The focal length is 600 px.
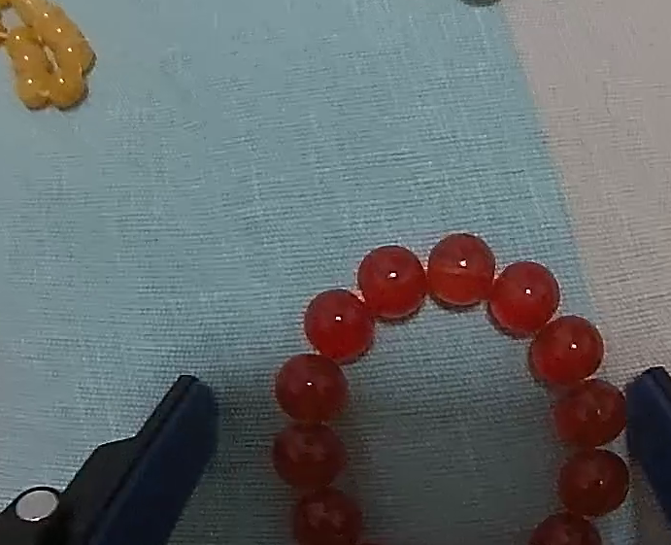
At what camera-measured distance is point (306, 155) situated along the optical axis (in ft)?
0.41

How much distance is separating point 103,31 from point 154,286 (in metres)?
0.07

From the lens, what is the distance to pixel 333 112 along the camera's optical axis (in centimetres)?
12.7

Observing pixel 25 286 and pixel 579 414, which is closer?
pixel 579 414

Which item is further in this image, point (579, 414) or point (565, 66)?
point (565, 66)

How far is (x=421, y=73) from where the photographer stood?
127 millimetres

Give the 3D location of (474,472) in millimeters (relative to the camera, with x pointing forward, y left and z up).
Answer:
(105, -25, -38)

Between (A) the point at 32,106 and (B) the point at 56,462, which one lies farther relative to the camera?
(A) the point at 32,106

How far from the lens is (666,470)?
0.09 meters

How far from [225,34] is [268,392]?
0.09m

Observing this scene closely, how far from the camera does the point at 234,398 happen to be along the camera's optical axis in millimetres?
115

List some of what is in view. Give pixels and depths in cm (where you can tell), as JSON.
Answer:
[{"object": "red bead bracelet", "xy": [448, 433]}, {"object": "striped bedsheet", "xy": [229, 136], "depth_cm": 12.9}]

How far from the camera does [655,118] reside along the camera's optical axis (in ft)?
0.39

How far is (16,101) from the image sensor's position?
14.1 centimetres

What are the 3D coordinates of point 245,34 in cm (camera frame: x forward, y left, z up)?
(13.7, 2.3, 5.7)

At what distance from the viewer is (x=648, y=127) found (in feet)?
0.39

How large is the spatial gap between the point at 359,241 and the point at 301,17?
59mm
